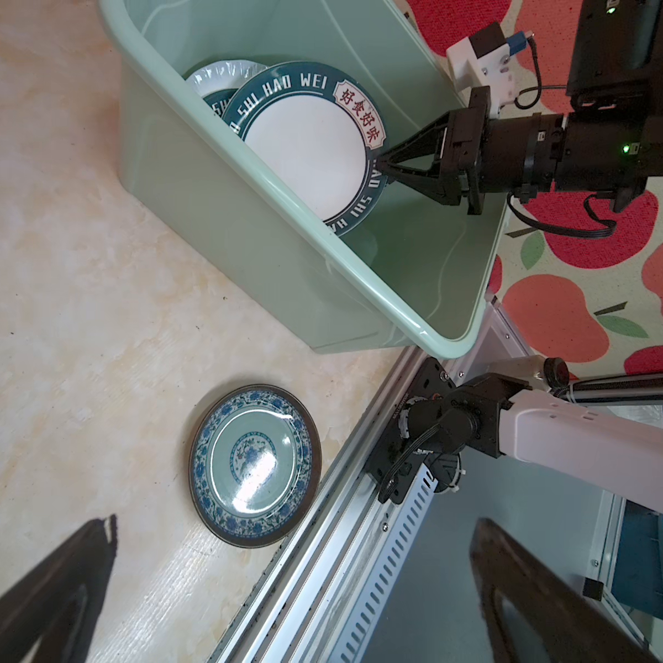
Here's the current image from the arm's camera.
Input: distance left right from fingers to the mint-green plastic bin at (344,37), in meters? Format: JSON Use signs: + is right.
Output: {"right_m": 0.056}
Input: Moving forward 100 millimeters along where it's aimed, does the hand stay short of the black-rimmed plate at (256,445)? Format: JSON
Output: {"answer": true}
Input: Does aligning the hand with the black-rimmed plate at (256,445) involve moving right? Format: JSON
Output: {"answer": false}
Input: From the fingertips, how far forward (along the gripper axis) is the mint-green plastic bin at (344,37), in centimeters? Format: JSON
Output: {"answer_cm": 41.1}
